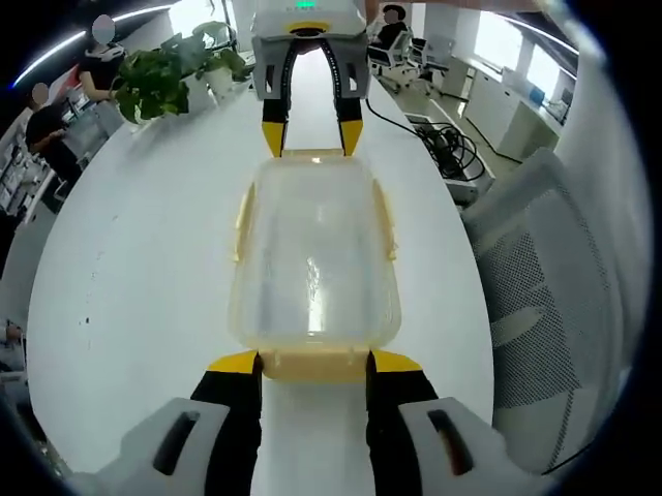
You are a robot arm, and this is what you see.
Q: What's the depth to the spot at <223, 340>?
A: I'd estimate 19.7 cm.
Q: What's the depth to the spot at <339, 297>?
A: I'd estimate 18.8 cm.
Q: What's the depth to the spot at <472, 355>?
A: I'd estimate 18.2 cm.
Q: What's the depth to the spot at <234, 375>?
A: I'd estimate 7.8 cm.
